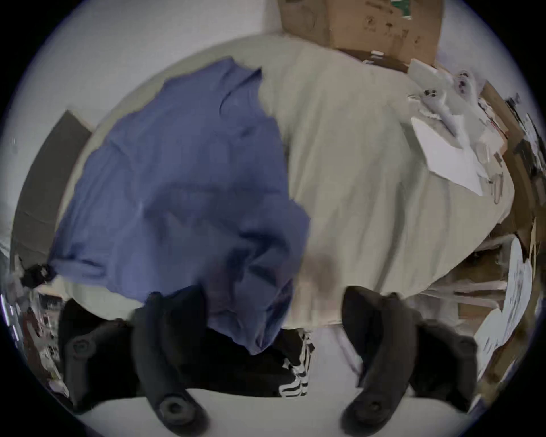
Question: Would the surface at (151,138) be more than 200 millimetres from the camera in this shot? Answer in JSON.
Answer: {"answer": true}

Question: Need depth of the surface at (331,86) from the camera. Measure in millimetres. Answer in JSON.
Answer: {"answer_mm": 186}

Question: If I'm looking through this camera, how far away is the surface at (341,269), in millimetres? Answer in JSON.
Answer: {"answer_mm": 112}

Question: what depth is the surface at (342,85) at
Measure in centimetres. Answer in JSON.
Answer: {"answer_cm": 18.6}

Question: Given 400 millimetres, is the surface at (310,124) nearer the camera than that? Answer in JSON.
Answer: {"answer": true}

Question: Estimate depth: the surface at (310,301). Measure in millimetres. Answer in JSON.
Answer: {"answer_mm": 110}

